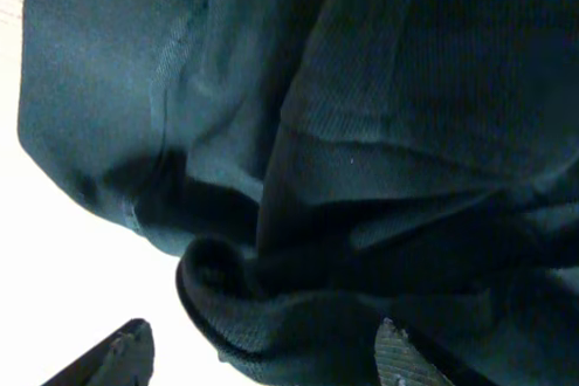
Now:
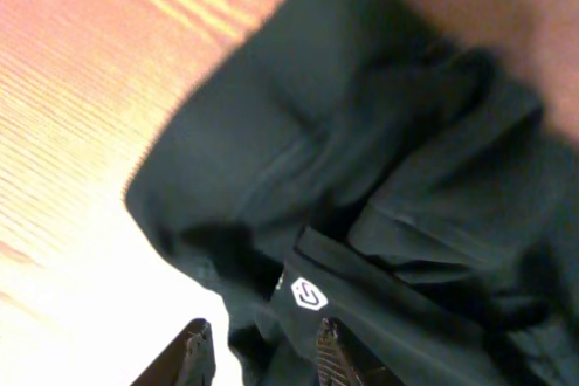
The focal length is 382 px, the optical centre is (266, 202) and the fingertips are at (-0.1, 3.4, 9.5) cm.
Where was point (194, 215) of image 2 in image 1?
[113, 150]
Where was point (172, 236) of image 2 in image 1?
[94, 183]
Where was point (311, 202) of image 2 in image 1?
[236, 104]
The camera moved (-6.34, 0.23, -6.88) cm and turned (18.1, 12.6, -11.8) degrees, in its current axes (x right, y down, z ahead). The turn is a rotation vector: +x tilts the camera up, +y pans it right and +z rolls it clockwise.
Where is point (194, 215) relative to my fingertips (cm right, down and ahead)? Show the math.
Same point in image 1: (113, 150)
Lens distortion: small
Without the rotation = (113, 150) rotated by (-18.1, -12.6, 11.8) degrees = (9, 229)
Disparity in x = 9 - 194 = -185 px
Pixels from centre = 9 - 266 = -257 px
Depth = (focal length * move right - pixels from centre * move ahead) / disparity = (382 * (-6.34) - (-257) * (-6.88)) / (-185) = (-2421.88 - 1768.16) / (-185) = -4190.04 / (-185) = 22.6 cm
Right of the camera = (x - centre x) * depth / focal length = (194 - 266) * 22.6 / 382 = -4.3 cm
Down from the camera = (y - centre y) * depth / focal length = (215 - 202) * 22.6 / 382 = 0.8 cm
From the fingertips = (right, down, depth) - fingertips = (-4.3, 0.8, 22.6) - (-0.1, 3.4, 9.5) = (-4.2, -2.6, 13.1) cm
Would the fingertips close on that exact spot? no
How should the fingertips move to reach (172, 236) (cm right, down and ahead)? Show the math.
Same point in image 1: (94, 183)
Lens distortion: small
Without the rotation = (94, 183) rotated by (-18.1, -12.6, 11.8) degrees = (-30, 261)
Disparity in x = -30 - 172 = -202 px
Pixels from centre = -30 - 266 = -296 px
Depth = (focal length * move right - pixels from centre * move ahead) / disparity = (382 * (-6.34) - (-296) * (-6.88)) / (-202) = (-2421.88 - 2036.48) / (-202) = -4458.36 / (-202) = 22.1 cm
Right of the camera = (x - centre x) * depth / focal length = (172 - 266) * 22.1 / 382 = -5.4 cm
Down from the camera = (y - centre y) * depth / focal length = (236 - 202) * 22.1 / 382 = 2.0 cm
From the fingertips = (right, down, depth) - fingertips = (-5.4, 2.0, 22.1) - (-0.1, 3.4, 9.5) = (-5.3, -1.4, 12.6) cm
Would the fingertips close on that exact spot? no
